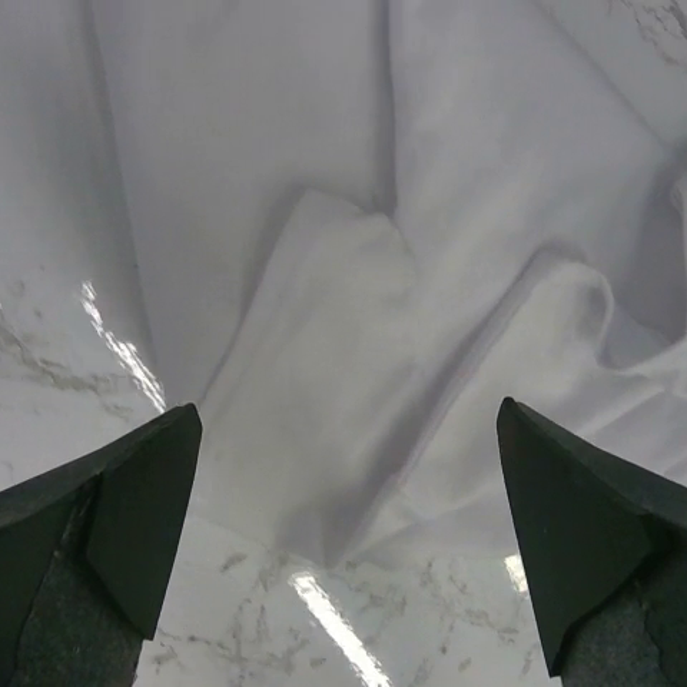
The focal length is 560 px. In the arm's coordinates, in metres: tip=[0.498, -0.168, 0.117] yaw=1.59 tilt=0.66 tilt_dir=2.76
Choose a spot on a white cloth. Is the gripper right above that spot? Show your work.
White cloth: pixel (387, 337)
Where the gripper would land: (279, 325)
Gap right in the picture ≈ 0.051 m
Gap up in the picture ≈ -0.010 m
Picture right, in the arm's axes = (cos(yaw), sin(yaw)) = (cos(1.59), sin(1.59)) = (-0.019, 1.000)
Picture up, in the arm's axes = (-sin(yaw), cos(yaw)) = (-1.000, -0.019)
Move = gap right · picture right + gap up · picture up = 0.051 · (-0.019, 1.000) + (-0.010) · (-1.000, -0.019) = (0.009, 0.051) m
New position = tip + move = (0.498, -0.168) + (0.009, 0.051) = (0.507, -0.117) m
Distance to move = √(0.009² + 0.051²) = 0.052 m
Lined up (within 0.02 m)? 0.052 ≥ 0.02, so no
